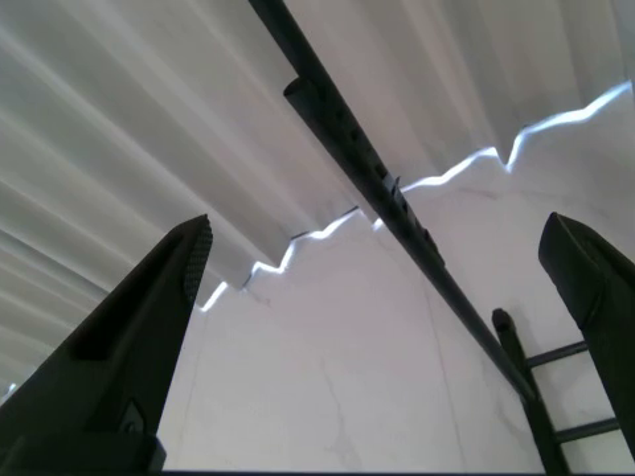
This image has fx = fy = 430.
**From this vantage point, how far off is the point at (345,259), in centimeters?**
about 127.3 centimeters

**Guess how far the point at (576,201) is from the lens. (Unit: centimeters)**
about 94.6 centimeters

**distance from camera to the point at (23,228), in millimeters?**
about 1281 millimeters

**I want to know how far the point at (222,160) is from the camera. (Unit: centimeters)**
about 122.0 centimeters

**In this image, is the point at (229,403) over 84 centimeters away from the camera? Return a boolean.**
true

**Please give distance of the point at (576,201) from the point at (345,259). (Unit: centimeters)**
about 62.1 centimeters

